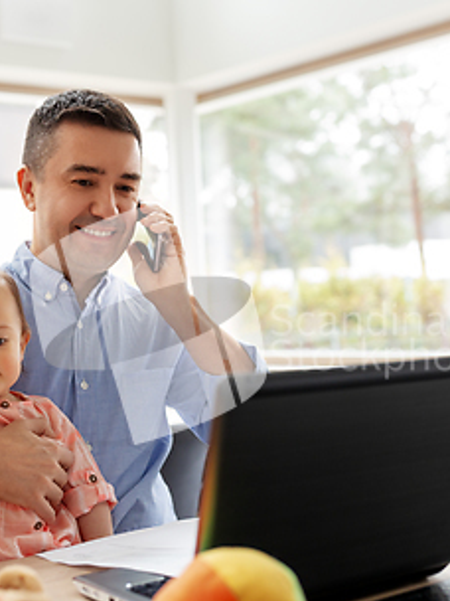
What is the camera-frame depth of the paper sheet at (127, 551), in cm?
105.4
